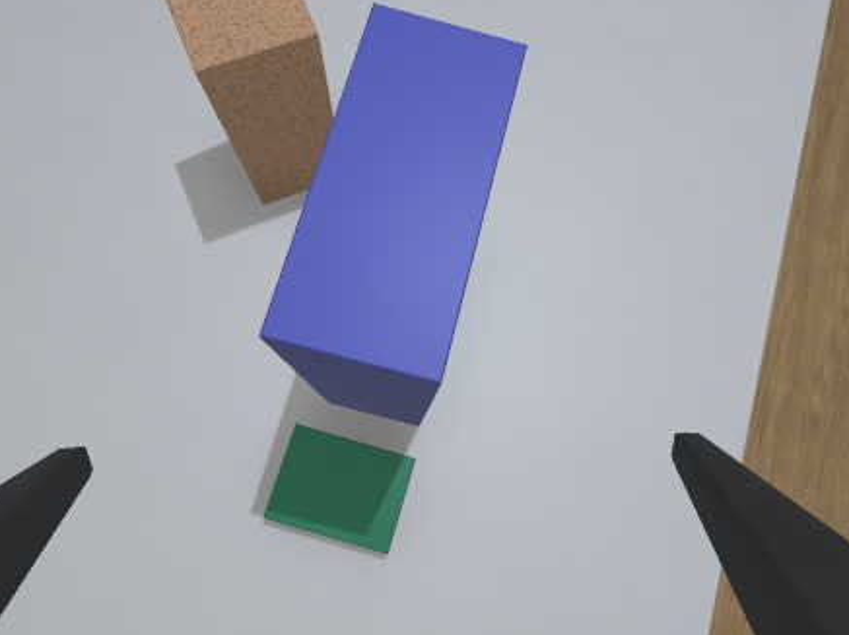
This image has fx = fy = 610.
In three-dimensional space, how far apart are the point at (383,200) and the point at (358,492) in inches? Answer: 9.4
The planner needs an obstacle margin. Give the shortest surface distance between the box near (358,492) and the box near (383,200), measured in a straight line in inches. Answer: 0.8
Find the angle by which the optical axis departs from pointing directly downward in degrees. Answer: 14
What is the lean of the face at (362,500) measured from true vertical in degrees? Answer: 90
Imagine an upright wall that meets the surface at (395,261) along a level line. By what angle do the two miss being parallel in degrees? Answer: 90
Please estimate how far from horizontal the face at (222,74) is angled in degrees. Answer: 89
